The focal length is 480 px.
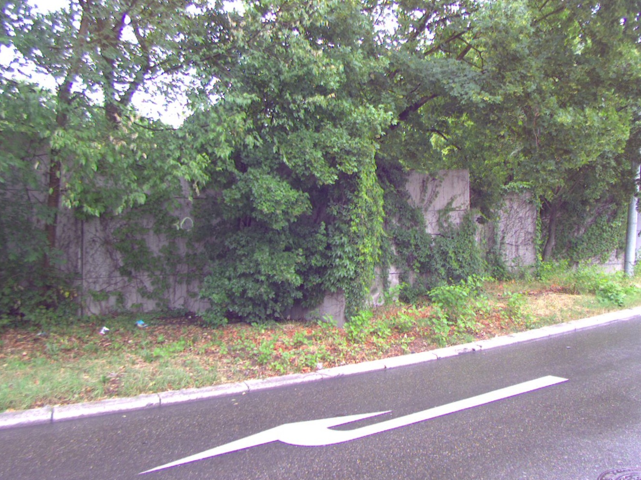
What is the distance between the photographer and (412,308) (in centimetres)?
975

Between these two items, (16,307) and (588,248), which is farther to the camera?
(588,248)

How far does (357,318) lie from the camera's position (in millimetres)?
7622

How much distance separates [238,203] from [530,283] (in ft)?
33.2

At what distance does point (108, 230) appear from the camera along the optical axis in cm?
895

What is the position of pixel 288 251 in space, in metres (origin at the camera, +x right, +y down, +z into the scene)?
(-0.50, 0.18, 7.74)

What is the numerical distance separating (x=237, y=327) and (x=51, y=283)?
3281 mm

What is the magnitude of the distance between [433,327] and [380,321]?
2.99ft

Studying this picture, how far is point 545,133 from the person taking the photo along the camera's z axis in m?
9.90

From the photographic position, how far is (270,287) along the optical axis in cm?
788

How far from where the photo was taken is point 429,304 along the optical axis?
978 cm

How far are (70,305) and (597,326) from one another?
32.8 ft

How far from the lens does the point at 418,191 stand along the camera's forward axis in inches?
472

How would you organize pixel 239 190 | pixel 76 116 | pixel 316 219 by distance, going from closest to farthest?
1. pixel 76 116
2. pixel 239 190
3. pixel 316 219

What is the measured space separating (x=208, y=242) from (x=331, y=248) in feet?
9.39

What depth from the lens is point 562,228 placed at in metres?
19.1

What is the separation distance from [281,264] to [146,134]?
2803mm

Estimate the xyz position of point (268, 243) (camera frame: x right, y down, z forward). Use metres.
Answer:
(-0.84, 0.06, 7.79)

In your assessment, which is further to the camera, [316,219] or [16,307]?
[316,219]

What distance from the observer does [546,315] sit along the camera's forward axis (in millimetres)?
9663

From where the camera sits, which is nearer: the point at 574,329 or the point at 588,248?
the point at 574,329

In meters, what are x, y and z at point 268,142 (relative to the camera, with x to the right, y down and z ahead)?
(-0.81, -1.46, 7.58)

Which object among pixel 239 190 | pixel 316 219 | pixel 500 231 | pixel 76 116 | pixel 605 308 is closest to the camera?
pixel 76 116
